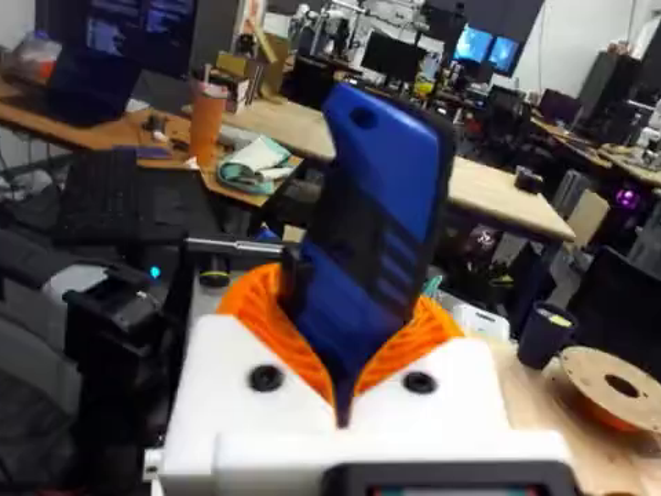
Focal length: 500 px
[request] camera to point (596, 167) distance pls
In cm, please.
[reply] It's 459.7 centimeters away.
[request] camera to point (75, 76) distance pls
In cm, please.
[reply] It's 186.3 centimeters away.
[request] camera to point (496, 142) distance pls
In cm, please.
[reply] It's 566.5 centimeters away.
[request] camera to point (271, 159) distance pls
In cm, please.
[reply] It's 169.0 centimeters away.
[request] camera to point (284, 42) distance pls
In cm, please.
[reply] It's 295.5 centimeters away.
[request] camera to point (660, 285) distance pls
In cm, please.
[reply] It's 166.1 centimeters away.
